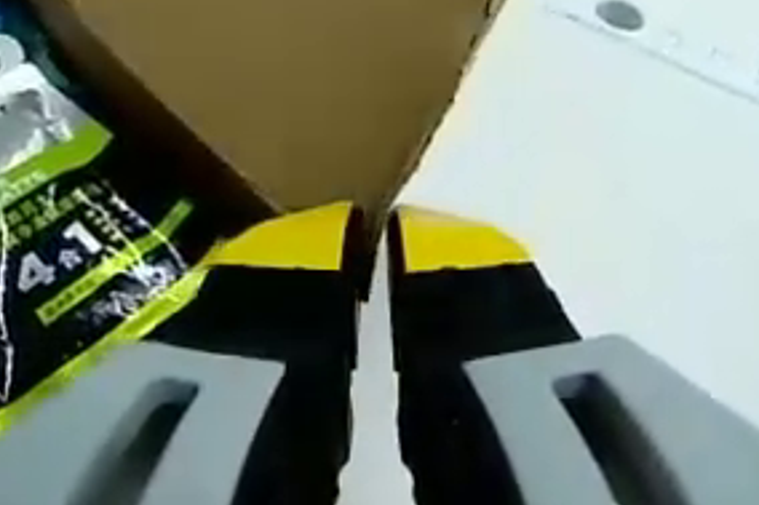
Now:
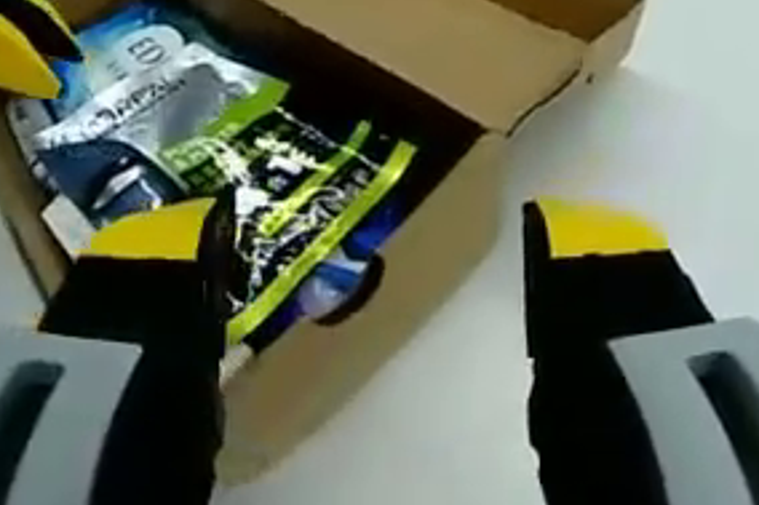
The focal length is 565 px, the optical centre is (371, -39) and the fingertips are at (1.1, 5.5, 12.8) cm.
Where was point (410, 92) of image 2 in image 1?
[235, 178]
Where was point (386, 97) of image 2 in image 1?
[203, 182]
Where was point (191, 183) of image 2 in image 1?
out of view
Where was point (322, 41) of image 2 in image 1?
[146, 97]
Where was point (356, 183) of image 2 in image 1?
[159, 278]
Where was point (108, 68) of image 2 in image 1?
out of view
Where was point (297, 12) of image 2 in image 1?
[131, 50]
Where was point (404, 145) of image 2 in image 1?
[220, 246]
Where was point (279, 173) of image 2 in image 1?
[75, 246]
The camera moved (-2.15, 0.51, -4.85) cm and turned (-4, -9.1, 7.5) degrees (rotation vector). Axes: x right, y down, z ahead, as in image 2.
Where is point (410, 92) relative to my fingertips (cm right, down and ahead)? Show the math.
In image 1: (235, 178)
Lens distortion: too large to triangulate
Estimated depth ≈ 21.4 cm
Right of the camera = (x - centre x) × depth / focal length = (410 - 371) × 21.4 / 565 = 1.5 cm
Down from the camera = (y - centre y) × depth / focal length = (92 - (-39)) × 21.4 / 565 = 5.0 cm
Offset = (right, down, depth) - fingertips = (1.5, 5.0, 21.4) - (1.1, 5.5, 12.8) = (0.4, -0.5, 8.6) cm
Would the fingertips close on that exact spot? no
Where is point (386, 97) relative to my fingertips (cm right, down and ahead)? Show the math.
In image 1: (203, 182)
Lens distortion: too large to triangulate
Estimated depth ≈ 22.5 cm
Right of the camera ≈ 0.6 cm
Down from the camera ≈ 5.6 cm
Offset = (right, down, depth) - fingertips = (0.6, 5.6, 22.5) - (1.1, 5.5, 12.8) = (-0.5, 0.1, 9.7) cm
Would the fingertips close on that exact spot? no
